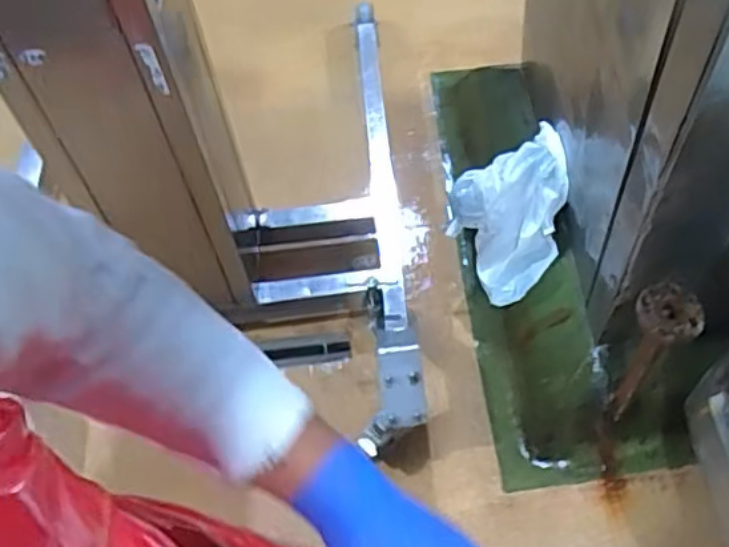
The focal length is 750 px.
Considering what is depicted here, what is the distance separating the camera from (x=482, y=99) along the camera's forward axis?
5.978 feet

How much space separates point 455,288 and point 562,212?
307 millimetres

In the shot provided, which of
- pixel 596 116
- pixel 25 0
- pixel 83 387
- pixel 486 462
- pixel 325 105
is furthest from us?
pixel 325 105

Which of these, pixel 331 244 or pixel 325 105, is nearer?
pixel 331 244

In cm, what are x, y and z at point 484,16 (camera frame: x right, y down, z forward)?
(31.3, -67.5, 189.1)

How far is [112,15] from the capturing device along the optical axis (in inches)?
36.39

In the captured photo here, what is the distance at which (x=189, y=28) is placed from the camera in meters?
1.256

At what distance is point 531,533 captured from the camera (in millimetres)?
1389

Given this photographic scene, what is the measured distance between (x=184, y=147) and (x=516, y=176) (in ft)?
1.986

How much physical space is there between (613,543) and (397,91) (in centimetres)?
114.1

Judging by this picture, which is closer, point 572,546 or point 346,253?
point 572,546

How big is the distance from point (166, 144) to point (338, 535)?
0.755 meters

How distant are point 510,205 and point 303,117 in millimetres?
656

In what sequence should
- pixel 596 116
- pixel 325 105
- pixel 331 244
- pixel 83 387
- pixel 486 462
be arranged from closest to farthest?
pixel 83 387, pixel 596 116, pixel 486 462, pixel 331 244, pixel 325 105

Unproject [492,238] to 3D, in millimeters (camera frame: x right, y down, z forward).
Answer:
(256, -70, 1471)

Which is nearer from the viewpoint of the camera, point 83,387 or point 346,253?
point 83,387

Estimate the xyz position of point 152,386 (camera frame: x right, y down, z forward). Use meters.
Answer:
(-0.111, 0.059, 0.448)

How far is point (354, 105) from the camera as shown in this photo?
1.855 m

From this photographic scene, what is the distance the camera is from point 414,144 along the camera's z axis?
1.799m

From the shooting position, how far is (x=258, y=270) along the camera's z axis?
1727mm

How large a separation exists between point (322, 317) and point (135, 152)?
603mm

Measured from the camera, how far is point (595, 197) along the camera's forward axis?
54.05 inches

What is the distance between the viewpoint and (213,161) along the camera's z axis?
59.70 inches
